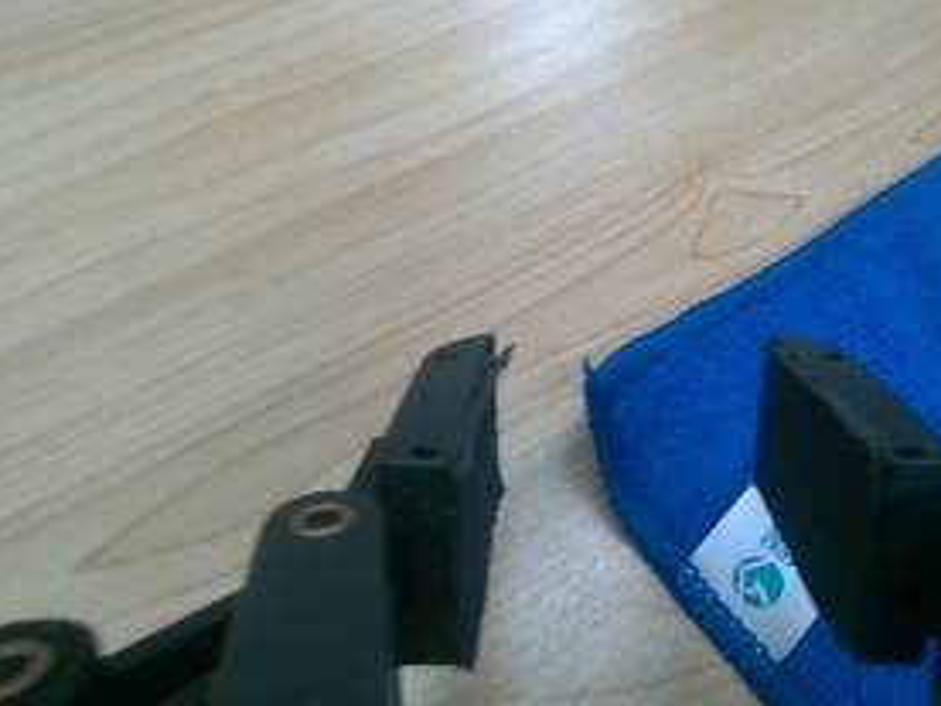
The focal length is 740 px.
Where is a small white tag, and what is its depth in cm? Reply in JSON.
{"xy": [741, 557], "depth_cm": 12.6}
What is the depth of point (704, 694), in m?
0.116
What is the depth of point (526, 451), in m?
0.134
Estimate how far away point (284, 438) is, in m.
0.132
